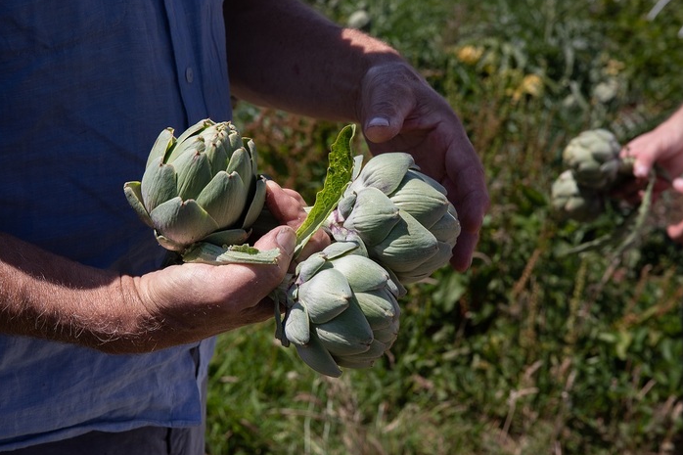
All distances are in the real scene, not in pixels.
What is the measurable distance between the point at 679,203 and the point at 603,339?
105 centimetres

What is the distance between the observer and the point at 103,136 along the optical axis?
1305 mm

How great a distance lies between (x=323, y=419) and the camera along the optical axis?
2.68 m

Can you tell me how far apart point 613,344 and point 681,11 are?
377cm

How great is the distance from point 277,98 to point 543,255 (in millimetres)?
1663

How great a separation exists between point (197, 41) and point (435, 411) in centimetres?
177

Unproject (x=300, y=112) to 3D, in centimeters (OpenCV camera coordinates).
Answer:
(-9, -25, 178)

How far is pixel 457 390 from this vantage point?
114 inches

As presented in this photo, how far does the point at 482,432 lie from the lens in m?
2.76

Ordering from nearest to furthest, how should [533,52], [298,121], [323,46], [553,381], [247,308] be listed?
[247,308] < [323,46] < [553,381] < [298,121] < [533,52]

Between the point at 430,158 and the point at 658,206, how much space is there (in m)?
2.46

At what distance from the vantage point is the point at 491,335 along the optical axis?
3.00 m

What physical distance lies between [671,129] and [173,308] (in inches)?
72.6

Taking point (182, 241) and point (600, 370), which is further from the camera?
point (600, 370)

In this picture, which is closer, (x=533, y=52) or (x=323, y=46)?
(x=323, y=46)

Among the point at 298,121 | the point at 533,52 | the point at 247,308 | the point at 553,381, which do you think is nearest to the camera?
the point at 247,308

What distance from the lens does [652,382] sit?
2.86 m

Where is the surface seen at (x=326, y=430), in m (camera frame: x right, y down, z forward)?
(-0.05, 0.65, 2.58)

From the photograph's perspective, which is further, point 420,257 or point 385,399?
point 385,399

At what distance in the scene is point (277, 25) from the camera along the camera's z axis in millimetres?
1729

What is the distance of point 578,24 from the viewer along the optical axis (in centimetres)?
481

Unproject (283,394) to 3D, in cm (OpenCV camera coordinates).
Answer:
(-21, 60, 290)

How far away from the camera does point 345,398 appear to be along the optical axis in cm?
263
